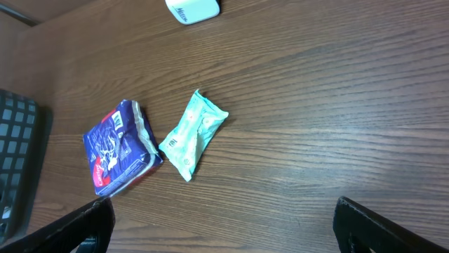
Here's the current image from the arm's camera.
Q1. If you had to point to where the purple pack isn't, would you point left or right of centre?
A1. Right

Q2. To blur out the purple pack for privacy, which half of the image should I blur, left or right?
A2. Left

